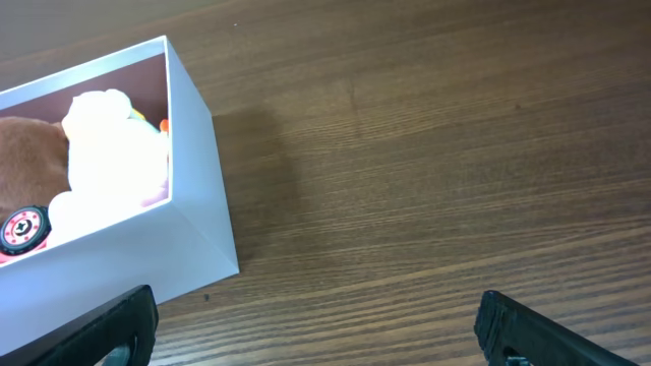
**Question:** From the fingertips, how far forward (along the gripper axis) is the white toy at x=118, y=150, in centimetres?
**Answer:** 14.1 centimetres or so.

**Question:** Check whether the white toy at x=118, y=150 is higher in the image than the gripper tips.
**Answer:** Yes.

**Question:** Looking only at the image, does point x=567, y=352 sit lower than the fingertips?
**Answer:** Yes.

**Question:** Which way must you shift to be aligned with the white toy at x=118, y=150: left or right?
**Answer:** Left, judging by the image.

